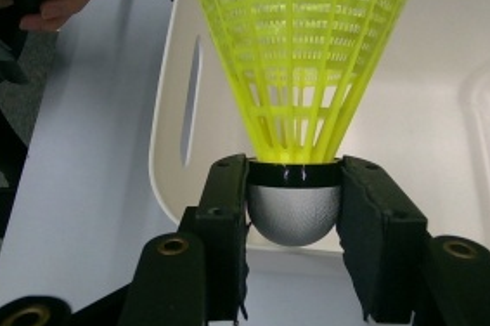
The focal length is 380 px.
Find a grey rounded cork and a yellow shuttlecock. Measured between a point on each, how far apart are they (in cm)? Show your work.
Grey rounded cork: pixel (296, 210), depth ~ 9.1 cm
Yellow shuttlecock: pixel (305, 54), depth ~ 8.1 cm
Difference in the image plane ~ 3.5 cm
Depth difference = 9.1 - 8.1 = 1.0 cm
Distance = sqrt(difference in the image plane**2 + depth difference**2) = sqrt(3.5**2 + 1.0**2) = 3.6 cm
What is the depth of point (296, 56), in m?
0.081
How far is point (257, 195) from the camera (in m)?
0.094
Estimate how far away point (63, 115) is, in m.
0.328
